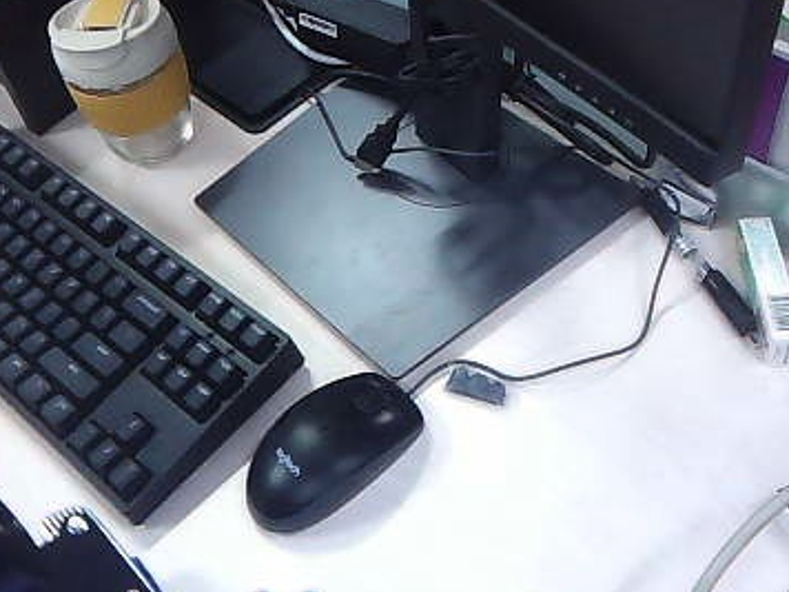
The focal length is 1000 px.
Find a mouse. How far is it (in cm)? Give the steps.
Pixel: (335, 451)
Opposite edges: (252, 515), (398, 385)
Size in the image = √((398 − 252)² + (515 − 385)²) = 195 px
Actual size ≈ 10.9 cm
Depth = focal length × actual size ÷ size in the image = 1000 × 10.9 ÷ 195 = 55.9 cm
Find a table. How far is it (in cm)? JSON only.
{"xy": [541, 575], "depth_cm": 53.0}
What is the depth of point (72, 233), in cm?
67.9
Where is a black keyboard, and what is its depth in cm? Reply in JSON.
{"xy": [58, 300], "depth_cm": 64.9}
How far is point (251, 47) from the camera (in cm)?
84.0
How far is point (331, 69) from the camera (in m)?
0.80
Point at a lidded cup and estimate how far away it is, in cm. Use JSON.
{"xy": [123, 74], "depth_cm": 69.0}
